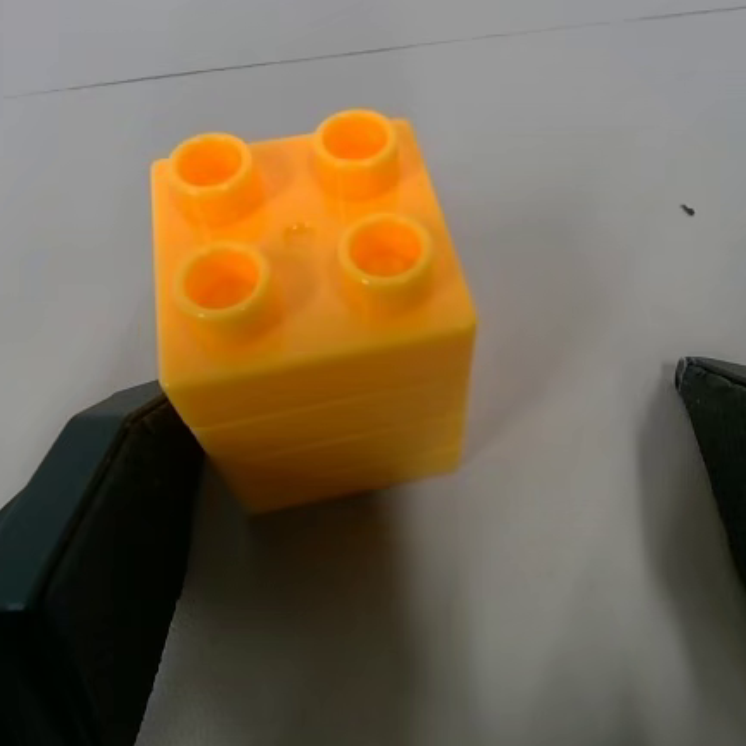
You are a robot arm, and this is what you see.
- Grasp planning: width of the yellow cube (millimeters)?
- A grasp on the yellow cube requires a jaw opening of about 31 mm.
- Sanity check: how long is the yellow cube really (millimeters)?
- At full length, the yellow cube measures close to 47 mm.
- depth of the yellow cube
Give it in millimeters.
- From the lens, the yellow cube is about 69 mm away.
